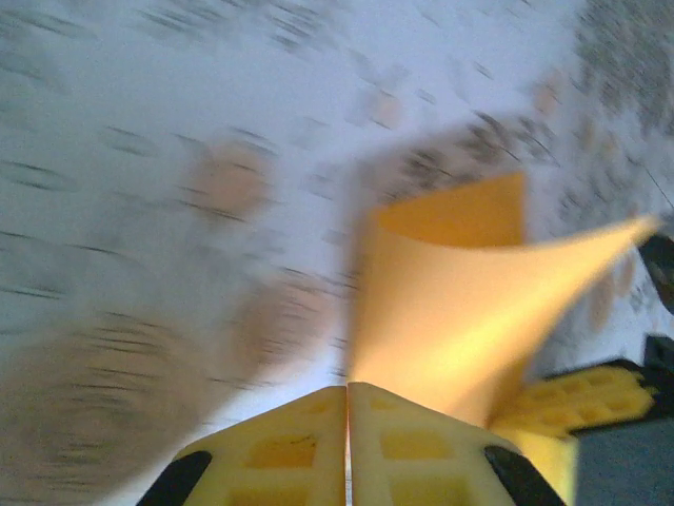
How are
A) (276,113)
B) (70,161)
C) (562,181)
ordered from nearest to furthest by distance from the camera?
(70,161) < (276,113) < (562,181)

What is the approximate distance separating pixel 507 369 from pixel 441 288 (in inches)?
2.77

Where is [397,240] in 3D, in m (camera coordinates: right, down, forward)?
(0.017, -0.004, 0.120)

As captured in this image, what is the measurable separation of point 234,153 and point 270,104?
14 mm

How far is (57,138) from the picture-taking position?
67 millimetres

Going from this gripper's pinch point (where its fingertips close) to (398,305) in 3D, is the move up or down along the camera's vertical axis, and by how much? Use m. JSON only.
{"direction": "up", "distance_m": 0.019}

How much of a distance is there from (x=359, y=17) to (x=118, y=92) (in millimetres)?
61

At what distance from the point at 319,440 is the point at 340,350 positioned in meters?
0.049

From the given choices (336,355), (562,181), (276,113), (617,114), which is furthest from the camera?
(617,114)

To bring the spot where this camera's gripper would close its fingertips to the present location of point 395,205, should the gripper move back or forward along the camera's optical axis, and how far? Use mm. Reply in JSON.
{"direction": "forward", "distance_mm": 26}

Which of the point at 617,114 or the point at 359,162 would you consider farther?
the point at 617,114

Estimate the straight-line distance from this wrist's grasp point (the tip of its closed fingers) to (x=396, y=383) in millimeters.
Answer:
42

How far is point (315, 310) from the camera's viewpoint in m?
0.108

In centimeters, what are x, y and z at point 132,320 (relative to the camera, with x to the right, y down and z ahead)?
(-4.1, 1.3, 8.0)

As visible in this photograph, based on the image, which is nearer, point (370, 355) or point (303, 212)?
point (303, 212)

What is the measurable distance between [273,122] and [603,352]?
0.269 meters

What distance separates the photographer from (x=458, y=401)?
0.514ft

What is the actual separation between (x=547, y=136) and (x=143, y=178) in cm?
15.8

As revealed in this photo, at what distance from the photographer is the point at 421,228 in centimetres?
12.8

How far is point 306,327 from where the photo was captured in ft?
0.351

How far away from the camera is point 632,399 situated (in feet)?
0.510

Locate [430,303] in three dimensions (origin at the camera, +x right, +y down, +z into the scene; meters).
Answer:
(0.028, 0.015, 0.128)

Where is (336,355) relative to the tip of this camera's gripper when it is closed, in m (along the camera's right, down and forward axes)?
(-0.003, -0.006, 0.021)

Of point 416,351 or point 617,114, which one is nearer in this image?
point 416,351

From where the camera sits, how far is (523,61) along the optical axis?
0.491 feet

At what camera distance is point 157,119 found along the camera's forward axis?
0.251 feet

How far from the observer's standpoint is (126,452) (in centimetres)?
8.3
